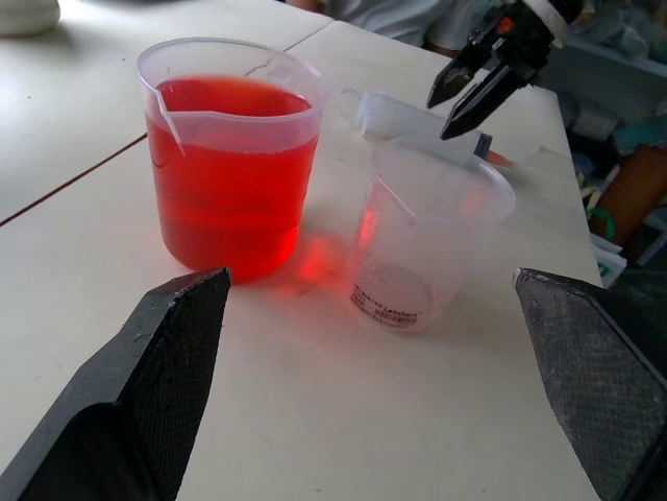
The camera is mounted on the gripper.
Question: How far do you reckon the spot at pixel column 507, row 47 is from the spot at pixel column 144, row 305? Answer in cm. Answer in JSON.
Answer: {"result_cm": 33.5}

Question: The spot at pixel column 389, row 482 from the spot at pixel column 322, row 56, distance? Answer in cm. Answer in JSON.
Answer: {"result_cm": 51.4}

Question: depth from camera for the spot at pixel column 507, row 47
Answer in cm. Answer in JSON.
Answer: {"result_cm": 31.1}

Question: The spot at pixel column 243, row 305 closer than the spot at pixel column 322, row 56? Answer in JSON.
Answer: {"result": true}

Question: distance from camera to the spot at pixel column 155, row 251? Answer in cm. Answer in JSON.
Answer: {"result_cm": 24.5}

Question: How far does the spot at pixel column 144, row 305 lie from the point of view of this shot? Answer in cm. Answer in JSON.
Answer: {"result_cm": 7.4}

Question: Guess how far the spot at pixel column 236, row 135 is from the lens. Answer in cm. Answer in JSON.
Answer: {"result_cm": 17.5}

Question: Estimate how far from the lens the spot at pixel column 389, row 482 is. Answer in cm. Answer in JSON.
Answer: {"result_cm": 17.9}

